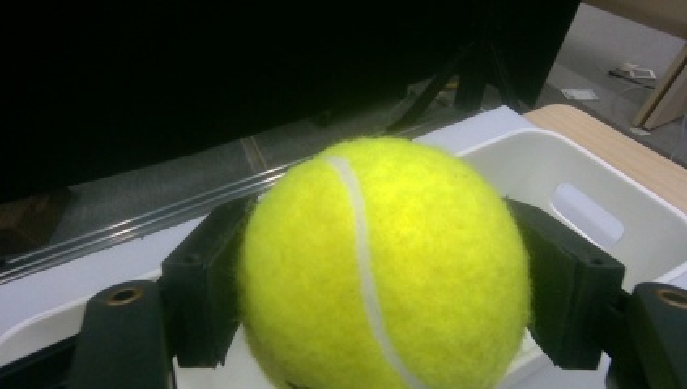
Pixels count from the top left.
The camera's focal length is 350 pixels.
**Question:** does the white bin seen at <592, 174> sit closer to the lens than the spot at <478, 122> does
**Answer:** Yes.

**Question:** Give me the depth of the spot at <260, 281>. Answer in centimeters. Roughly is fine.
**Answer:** 7

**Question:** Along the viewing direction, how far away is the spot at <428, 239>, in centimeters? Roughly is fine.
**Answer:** 6

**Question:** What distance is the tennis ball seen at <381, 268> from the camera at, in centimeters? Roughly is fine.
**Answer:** 6

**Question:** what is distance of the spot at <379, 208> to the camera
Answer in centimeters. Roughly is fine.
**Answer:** 6

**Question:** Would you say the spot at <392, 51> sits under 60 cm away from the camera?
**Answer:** No.

